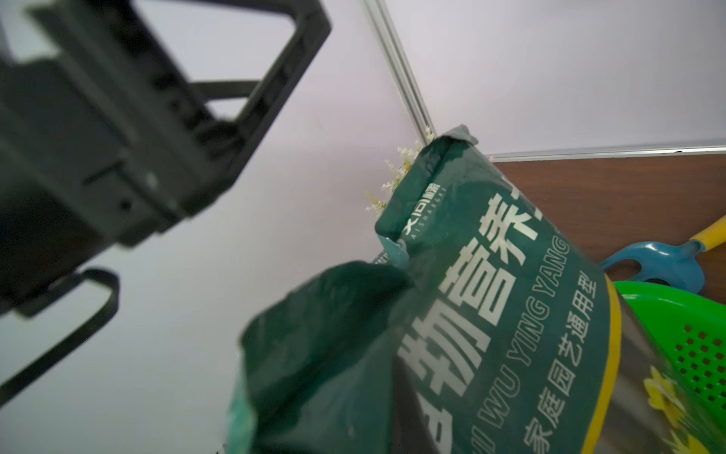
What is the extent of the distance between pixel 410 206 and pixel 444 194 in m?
0.02

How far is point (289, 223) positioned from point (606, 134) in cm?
54.2

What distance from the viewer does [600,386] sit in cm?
10.8

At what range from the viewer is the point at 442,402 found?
0.09 m

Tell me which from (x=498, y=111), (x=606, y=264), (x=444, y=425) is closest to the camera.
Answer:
(x=444, y=425)

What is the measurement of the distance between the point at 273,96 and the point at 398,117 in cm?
55.8

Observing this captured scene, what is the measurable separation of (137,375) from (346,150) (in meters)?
0.47

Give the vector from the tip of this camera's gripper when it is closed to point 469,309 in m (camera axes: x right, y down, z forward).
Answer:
(0.039, -0.017, 0.018)

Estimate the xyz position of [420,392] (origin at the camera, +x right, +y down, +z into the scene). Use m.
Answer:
(0.019, 0.056, 0.093)

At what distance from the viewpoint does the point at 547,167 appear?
474 mm

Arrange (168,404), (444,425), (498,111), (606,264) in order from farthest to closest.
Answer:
(498,111)
(168,404)
(606,264)
(444,425)

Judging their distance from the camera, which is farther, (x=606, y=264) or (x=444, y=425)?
(x=606, y=264)

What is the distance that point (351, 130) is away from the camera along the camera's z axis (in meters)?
0.53

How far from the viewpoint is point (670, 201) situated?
32.6 centimetres

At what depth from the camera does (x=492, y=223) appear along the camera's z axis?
131 mm

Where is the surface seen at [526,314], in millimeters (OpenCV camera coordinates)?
(72, 37, 116)

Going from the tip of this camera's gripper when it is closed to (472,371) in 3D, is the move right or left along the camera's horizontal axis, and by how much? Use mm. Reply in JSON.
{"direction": "right", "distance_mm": 36}

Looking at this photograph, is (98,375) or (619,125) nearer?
(98,375)

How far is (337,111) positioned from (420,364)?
0.49 meters

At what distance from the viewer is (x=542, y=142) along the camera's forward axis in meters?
0.47

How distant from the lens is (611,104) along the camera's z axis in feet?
1.22

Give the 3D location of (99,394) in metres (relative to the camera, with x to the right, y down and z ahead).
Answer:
(-0.352, 0.201, 0.330)

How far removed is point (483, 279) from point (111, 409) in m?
0.50

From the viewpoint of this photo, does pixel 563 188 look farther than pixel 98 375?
Yes

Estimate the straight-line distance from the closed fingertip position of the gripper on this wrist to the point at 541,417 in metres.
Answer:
0.07

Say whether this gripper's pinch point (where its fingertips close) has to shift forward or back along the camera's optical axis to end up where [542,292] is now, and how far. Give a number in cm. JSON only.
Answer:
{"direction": "forward", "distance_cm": 2.7}

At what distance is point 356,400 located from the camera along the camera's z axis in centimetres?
7.6
